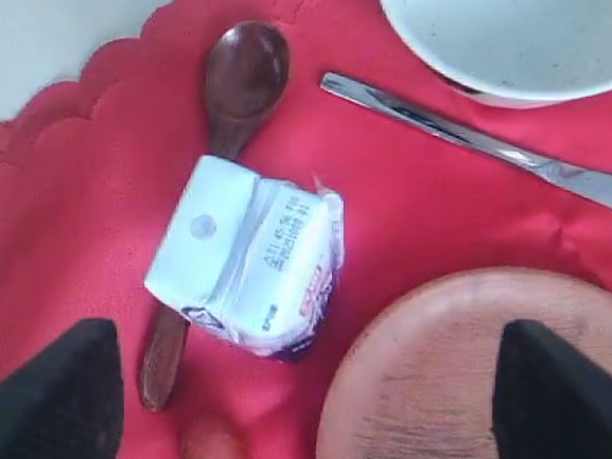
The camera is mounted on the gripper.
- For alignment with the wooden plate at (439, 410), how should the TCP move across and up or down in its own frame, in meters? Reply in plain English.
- To line the gripper up with the wooden plate at (439, 410) in its own frame, it should move 0.051 m to the right and 0.109 m down.
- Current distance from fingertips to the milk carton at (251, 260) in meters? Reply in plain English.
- The gap from the gripper tips to the milk carton at (251, 260) is around 0.089 m.
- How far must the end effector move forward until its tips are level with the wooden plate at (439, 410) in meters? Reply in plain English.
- Moving straight along its axis, the tool tip reaches the level of the wooden plate at (439, 410) after 0.125 m.
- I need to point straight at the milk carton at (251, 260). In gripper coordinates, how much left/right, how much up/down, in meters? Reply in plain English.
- In the gripper frame, pointing the fingers straight at the milk carton at (251, 260) calls for a shift of 0.016 m to the left and 0.023 m down.
